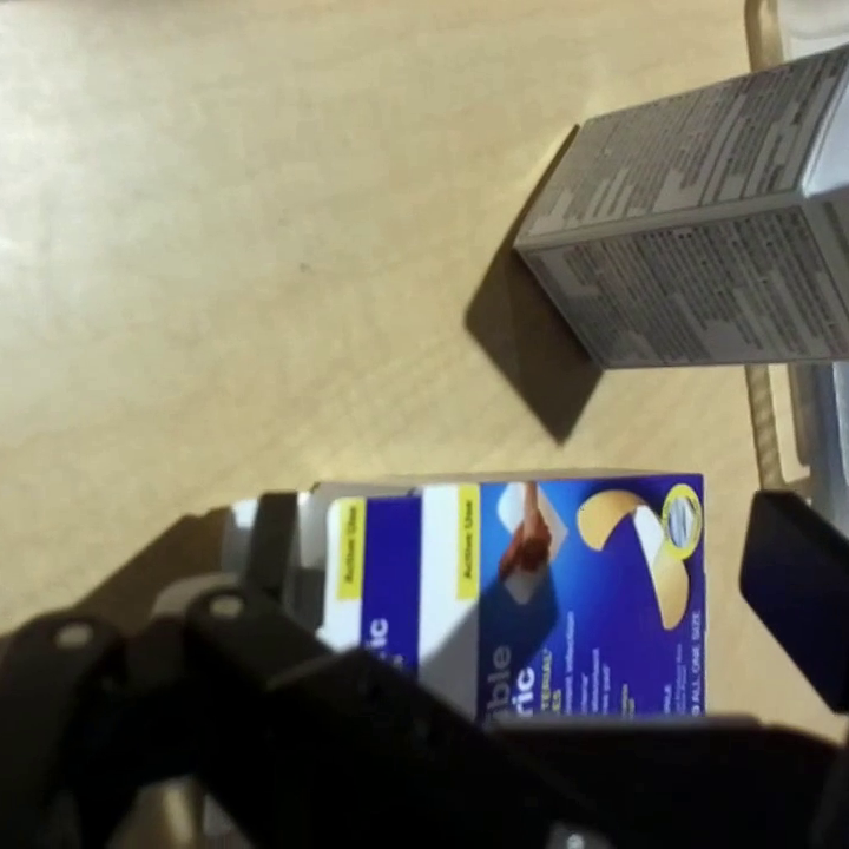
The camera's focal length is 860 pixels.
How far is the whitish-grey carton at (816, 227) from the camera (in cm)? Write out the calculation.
Actual size ≈ 6.7 cm
Endpoints: (801, 58), (829, 360)
Size in pixels = √((829 - 801)² + (360 - 58)²) = 303 px
Depth = focal length × actual size / size in pixels = 860 × 6.7 / 303 = 19.0 cm
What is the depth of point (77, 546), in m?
0.153
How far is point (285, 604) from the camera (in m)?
0.117
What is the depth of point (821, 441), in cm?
35.3
